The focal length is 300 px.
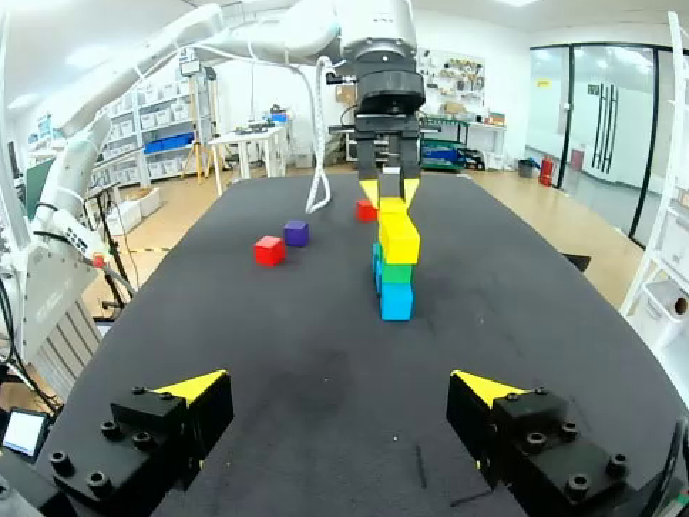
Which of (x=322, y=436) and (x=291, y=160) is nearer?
(x=322, y=436)

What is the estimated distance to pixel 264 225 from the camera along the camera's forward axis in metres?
0.530

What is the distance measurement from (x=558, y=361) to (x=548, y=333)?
1.63 inches

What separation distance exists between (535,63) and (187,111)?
5.609 m

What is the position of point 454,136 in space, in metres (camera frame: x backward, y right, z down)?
(-4.123, 1.671, -1.890)

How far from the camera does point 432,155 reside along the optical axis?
4023 millimetres

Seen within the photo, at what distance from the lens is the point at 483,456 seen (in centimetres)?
6.5

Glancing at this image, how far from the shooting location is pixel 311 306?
1.091 ft

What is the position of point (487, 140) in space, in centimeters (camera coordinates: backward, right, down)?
(-430.1, 234.0, -197.6)

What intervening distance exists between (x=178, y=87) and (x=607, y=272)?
18.008 feet

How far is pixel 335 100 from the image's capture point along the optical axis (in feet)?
12.622

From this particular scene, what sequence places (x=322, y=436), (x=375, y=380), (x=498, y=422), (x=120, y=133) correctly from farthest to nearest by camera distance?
(x=120, y=133) → (x=375, y=380) → (x=322, y=436) → (x=498, y=422)

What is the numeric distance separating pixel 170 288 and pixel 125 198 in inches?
134.26

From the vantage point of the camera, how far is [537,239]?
0.475 m

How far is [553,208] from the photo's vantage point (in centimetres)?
291.2

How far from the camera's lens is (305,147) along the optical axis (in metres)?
4.216

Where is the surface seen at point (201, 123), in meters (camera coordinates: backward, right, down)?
(-3.774, -2.113, -2.016)

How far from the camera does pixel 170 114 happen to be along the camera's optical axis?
3636mm

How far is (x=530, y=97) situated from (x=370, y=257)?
5408mm

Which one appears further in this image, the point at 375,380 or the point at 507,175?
the point at 507,175

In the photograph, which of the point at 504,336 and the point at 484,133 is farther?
the point at 484,133

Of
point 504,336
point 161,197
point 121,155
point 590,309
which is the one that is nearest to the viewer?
point 504,336

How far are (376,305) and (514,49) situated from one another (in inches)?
214.88
